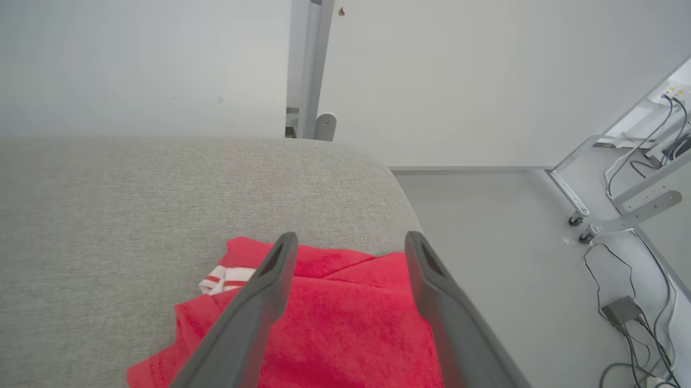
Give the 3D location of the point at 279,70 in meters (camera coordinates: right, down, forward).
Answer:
(-0.106, -0.204, 0.431)

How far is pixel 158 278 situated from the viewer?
0.706 feet

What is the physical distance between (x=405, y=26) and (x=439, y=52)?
0.117 m

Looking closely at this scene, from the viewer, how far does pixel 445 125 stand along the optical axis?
30.32 inches

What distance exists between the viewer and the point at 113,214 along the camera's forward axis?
24.4 cm

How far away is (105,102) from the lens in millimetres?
381

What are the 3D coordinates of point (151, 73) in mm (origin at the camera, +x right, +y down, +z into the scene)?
(-279, -176, 373)

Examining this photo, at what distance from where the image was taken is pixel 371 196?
1.160 feet

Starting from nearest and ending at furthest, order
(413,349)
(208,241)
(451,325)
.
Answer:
(451,325)
(413,349)
(208,241)

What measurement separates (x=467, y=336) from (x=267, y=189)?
28.0 cm

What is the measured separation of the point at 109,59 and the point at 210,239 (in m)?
0.309

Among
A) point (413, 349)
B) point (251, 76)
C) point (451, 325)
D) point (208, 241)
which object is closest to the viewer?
point (451, 325)

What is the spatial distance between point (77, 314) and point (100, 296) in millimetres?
18

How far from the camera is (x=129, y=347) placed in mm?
181

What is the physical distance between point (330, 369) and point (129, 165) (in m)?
0.297

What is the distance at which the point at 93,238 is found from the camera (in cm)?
22.4

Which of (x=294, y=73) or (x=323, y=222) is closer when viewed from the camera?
(x=323, y=222)

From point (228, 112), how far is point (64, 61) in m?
0.214

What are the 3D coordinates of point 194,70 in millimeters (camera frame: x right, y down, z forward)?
(-225, -186, 389)

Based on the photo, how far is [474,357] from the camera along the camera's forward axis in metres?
0.059

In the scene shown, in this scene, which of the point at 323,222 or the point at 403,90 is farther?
the point at 403,90

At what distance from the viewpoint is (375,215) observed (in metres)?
0.328

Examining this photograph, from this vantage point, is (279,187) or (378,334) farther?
(279,187)
